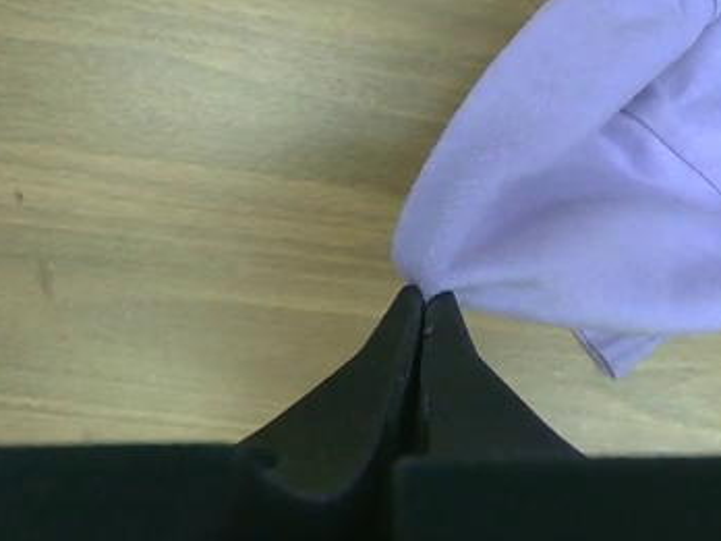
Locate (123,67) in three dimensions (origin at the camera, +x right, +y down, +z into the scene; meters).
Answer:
(-0.073, -0.063, 0.257)

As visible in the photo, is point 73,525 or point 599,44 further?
point 599,44

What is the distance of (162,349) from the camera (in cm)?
27.2

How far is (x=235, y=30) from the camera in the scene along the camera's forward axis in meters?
0.26

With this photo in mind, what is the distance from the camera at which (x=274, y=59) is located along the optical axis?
0.850 ft

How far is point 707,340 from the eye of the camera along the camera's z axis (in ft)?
0.92

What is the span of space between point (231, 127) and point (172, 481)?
235 mm

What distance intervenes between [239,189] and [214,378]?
0.06m

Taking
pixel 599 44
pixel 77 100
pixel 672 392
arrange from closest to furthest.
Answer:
pixel 599 44 < pixel 77 100 < pixel 672 392

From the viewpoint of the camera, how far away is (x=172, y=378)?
0.27 m

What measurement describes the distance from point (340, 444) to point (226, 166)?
194mm

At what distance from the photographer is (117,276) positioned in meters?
0.27

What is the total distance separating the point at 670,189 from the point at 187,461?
0.25 meters

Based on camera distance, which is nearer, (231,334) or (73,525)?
(73,525)

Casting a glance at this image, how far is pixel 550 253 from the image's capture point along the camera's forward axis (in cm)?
23.7

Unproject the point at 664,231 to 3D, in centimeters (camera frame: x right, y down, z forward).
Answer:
(9.8, -1.3, 25.1)

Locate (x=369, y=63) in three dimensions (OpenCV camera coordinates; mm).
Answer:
(3, -67, 261)

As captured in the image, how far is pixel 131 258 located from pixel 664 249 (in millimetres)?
169

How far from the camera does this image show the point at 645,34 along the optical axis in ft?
0.77

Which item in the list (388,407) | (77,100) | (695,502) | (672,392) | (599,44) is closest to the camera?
(695,502)

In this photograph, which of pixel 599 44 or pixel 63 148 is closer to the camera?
pixel 599 44

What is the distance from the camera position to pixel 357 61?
0.26m

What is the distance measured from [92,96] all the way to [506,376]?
0.16 m
